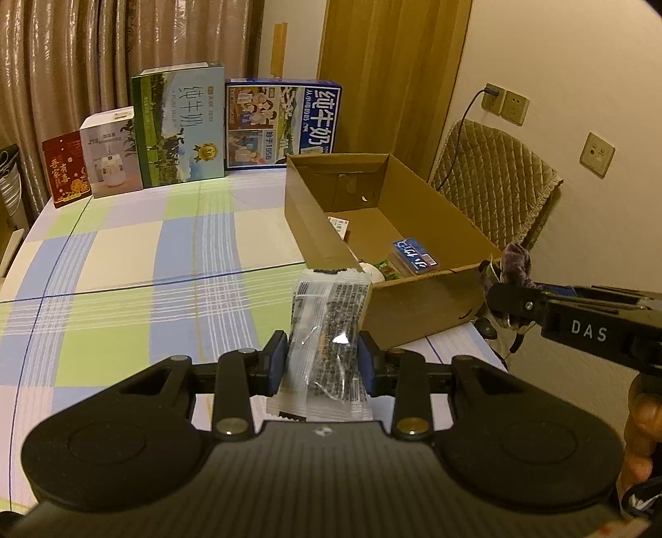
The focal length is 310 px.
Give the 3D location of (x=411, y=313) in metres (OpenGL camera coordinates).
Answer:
(0.103, -0.059, -0.348)

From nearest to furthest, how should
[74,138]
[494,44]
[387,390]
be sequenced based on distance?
1. [387,390]
2. [74,138]
3. [494,44]

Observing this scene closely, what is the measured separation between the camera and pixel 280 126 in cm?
69.6

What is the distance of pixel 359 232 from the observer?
590mm

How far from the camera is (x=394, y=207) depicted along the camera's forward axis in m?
0.608

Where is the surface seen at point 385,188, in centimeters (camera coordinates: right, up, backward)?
(13.0, 15.6, -62.5)

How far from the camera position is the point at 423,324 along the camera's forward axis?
1.245ft

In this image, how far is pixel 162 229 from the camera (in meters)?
0.529

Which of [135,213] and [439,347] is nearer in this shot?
[439,347]

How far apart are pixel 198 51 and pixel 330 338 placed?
157.2 centimetres

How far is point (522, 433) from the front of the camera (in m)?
0.049

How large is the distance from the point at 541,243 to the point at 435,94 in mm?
592

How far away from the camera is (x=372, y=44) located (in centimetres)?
70.2

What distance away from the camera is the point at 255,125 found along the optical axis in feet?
2.219

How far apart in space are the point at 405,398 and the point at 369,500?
0.036 metres

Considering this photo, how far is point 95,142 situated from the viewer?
1.638 ft

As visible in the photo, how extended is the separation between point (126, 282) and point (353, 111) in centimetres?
74.4

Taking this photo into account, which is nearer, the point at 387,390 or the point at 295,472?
the point at 295,472

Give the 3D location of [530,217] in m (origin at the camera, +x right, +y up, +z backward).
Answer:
(0.544, 0.120, -0.674)

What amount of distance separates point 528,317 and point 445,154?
0.913 m

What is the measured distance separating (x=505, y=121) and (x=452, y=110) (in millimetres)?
234

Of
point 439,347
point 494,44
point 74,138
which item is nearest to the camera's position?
point 439,347

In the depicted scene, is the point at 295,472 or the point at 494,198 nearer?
the point at 295,472
